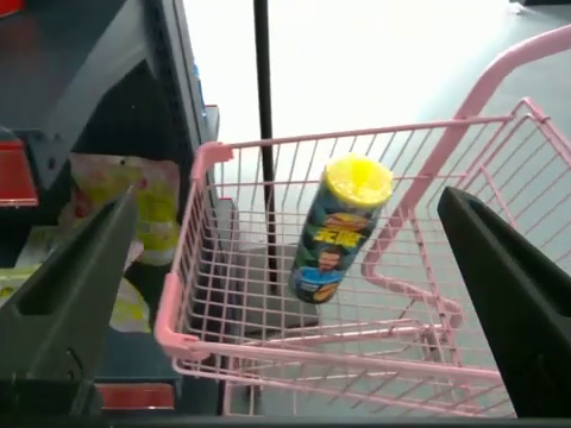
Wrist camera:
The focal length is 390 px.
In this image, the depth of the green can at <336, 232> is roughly 0.422 m.
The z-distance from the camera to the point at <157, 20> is 0.434 m.
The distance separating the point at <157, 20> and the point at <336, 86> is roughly 1.622 m.
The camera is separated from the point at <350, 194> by 0.363 m.
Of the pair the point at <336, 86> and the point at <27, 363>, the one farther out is the point at <336, 86>.
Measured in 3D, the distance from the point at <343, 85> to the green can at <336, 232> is 1.691 m.
